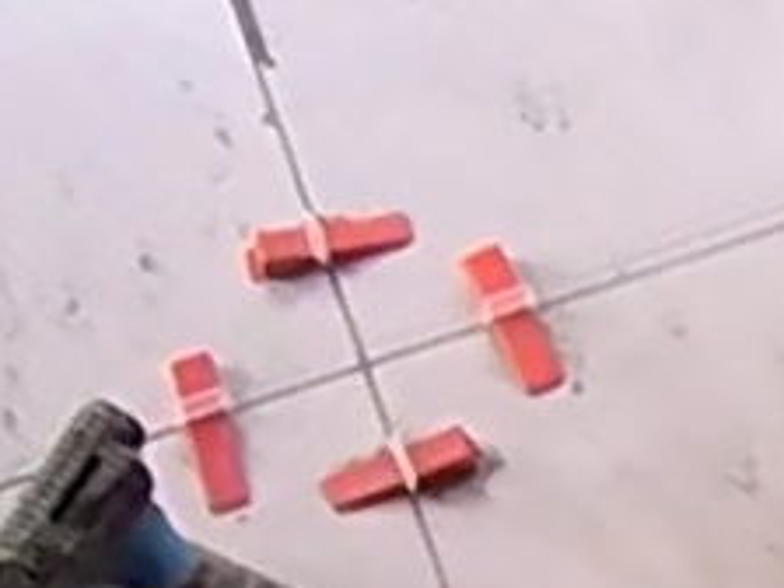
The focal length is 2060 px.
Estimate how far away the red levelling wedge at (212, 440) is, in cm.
103.0
